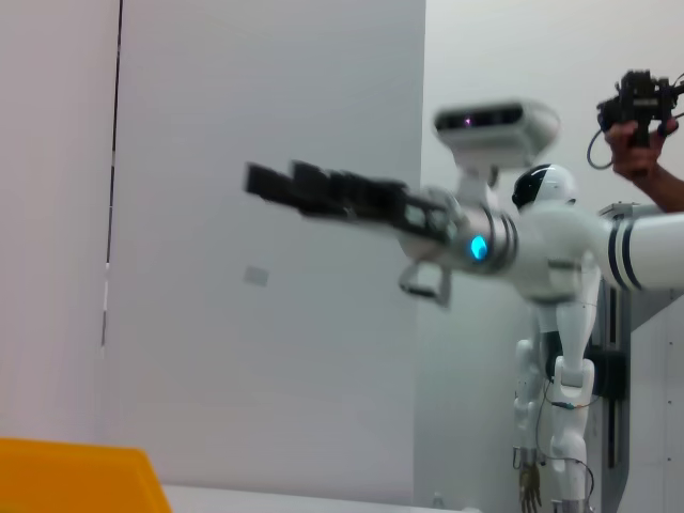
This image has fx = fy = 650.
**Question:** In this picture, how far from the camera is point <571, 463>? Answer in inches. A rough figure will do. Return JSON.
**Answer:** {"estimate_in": 67}

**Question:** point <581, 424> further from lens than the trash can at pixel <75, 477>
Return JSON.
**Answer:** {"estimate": true}

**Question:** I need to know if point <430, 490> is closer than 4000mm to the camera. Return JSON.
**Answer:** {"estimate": true}

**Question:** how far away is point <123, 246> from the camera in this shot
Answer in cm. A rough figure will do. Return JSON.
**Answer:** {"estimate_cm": 84}

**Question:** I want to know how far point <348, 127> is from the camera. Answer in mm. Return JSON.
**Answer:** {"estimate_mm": 807}

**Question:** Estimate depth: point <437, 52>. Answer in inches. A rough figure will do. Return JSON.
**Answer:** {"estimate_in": 100}

